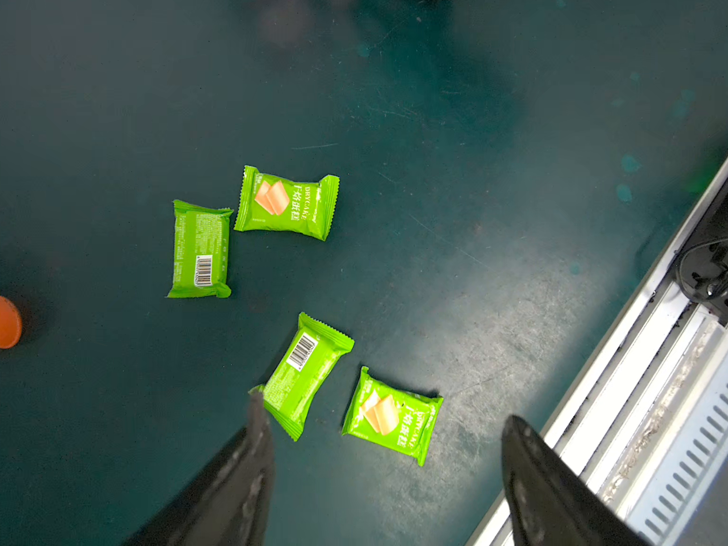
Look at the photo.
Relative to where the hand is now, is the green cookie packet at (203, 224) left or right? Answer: Left
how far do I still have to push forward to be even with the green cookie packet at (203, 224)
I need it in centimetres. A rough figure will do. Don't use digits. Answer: Nineteen centimetres
